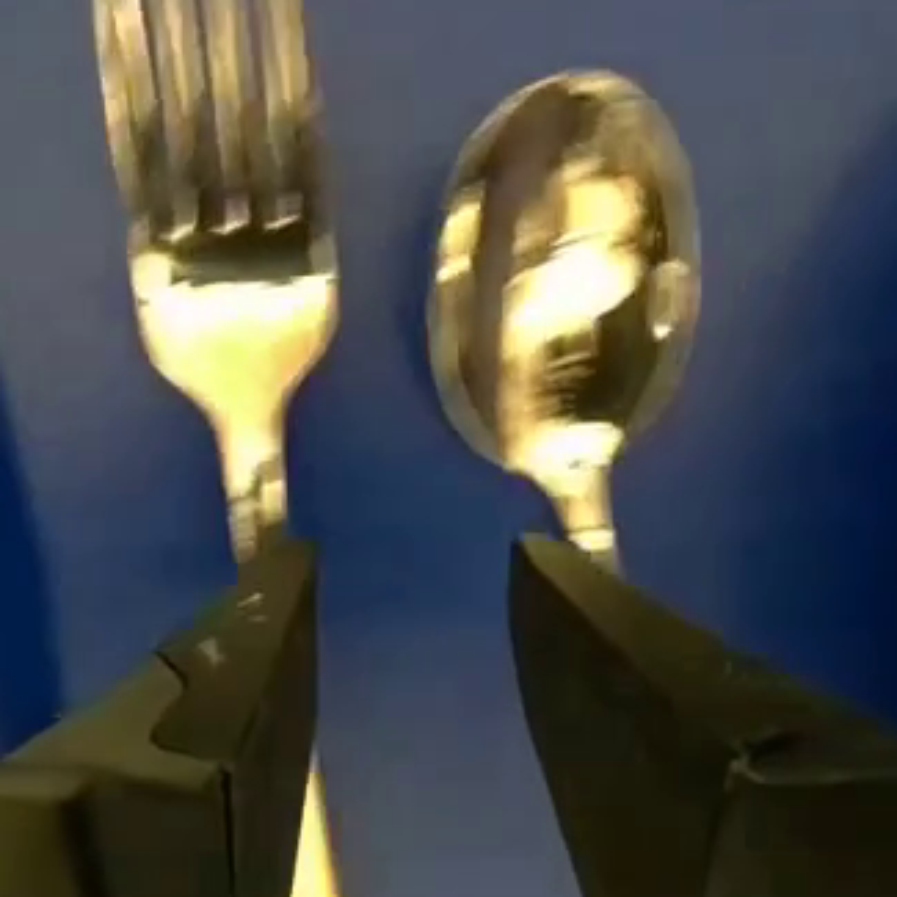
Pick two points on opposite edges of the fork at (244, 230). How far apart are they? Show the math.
Real size ≈ 2.7 cm
Edges: (127, 246), (324, 220)
Apparent size = √((324 - 127)² + (246 - 220)²) = 199 px
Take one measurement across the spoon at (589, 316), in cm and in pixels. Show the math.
Real size ≈ 3.5 cm
Edges: (434, 289), (689, 334)
Apparent size = √((689 - 434)² + (334 - 289)²) = 259 px
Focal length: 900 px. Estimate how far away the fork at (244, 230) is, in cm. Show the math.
Distance = focal length × real size / apparent size = 900 × 2.7 / 199 = 12.2 cm
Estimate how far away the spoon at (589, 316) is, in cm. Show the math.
Distance = focal length × real size / apparent size = 900 × 3.5 / 259 = 12.2 cm
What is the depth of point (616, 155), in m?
0.115
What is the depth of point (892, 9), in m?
0.131
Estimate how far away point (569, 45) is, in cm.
12.8
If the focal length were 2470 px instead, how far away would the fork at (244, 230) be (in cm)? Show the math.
Distance = focal length × real size / apparent size = 2470 × 2.7 / 199 = 33.5 cm
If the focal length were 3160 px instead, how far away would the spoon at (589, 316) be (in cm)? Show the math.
Distance = focal length × real size / apparent size = 3160 × 3.5 / 259 = 42.7 cm
